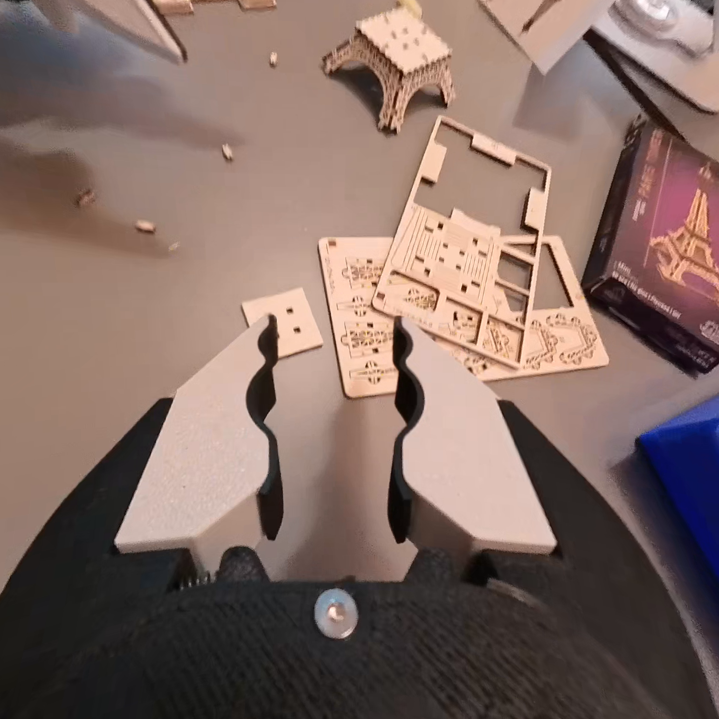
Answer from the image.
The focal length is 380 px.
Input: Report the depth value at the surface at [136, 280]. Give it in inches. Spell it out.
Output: Seven inches
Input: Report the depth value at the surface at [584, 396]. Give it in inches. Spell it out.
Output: Nine inches
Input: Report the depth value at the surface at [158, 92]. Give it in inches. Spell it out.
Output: Eight inches
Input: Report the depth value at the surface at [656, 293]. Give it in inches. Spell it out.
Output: Ten inches
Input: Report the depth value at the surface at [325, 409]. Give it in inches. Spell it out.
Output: Seven inches
